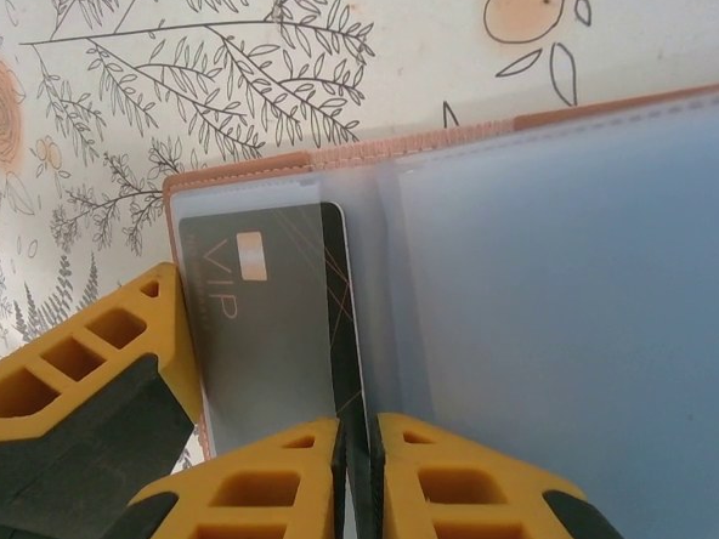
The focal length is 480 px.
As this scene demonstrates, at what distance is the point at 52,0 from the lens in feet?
0.512

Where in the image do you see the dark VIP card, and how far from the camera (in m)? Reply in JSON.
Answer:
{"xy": [264, 328], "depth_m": 0.113}

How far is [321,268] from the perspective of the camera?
0.328 feet

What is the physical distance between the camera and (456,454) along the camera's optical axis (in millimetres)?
74

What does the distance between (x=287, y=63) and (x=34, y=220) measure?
5.94 inches

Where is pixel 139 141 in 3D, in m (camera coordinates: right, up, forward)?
(-0.067, 0.039, 0.144)

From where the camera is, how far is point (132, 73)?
139mm

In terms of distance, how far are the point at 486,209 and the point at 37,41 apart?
0.573 ft

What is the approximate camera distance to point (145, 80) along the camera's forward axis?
137mm

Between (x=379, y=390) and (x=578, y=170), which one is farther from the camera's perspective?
(x=379, y=390)

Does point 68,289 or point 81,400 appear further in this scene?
point 68,289

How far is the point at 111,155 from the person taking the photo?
0.154 m

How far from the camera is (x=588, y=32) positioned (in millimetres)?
73

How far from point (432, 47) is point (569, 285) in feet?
0.160

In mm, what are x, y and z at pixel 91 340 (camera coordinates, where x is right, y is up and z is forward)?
(-58, -15, 102)

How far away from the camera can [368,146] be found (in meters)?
0.099

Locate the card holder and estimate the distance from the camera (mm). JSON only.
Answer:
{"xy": [549, 290], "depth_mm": 82}

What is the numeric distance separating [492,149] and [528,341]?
3.5 centimetres

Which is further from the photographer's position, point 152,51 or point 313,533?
point 152,51
